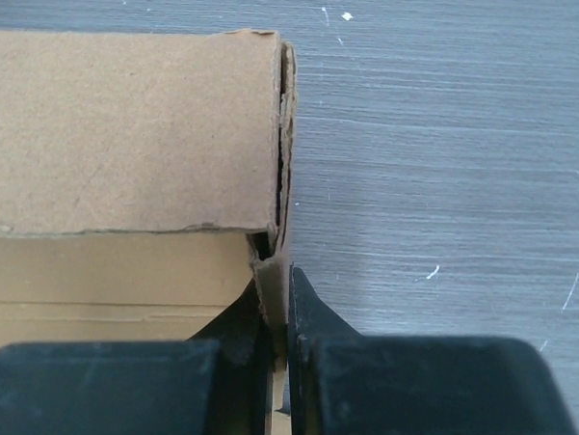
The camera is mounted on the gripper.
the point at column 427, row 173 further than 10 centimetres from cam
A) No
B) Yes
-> B)
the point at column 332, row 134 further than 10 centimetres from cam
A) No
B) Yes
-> B)
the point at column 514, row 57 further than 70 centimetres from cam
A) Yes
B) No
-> B)
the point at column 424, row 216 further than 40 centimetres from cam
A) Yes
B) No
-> B)
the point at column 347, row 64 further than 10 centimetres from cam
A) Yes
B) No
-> A)
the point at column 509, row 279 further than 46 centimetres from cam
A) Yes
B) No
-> B)
